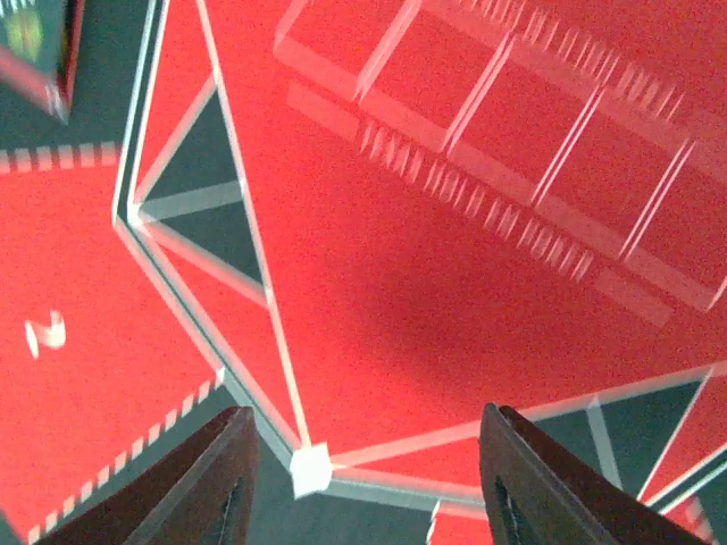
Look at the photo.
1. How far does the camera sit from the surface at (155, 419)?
By my estimate, the surface at (155, 419) is 15.3 centimetres from the camera.
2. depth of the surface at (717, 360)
The estimated depth of the surface at (717, 360) from the camera is 15.4 centimetres.
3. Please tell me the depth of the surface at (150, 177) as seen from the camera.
The z-distance from the camera to the surface at (150, 177) is 15.7 centimetres.
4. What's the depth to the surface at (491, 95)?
The surface at (491, 95) appears at a camera distance of 15.9 centimetres.
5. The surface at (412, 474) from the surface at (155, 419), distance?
A straight line from the surface at (412, 474) to the surface at (155, 419) would be 9.2 centimetres long.
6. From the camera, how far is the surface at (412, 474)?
The distance from the camera to the surface at (412, 474) is 15.3 centimetres.
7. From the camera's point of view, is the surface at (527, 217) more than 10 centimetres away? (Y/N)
Y.
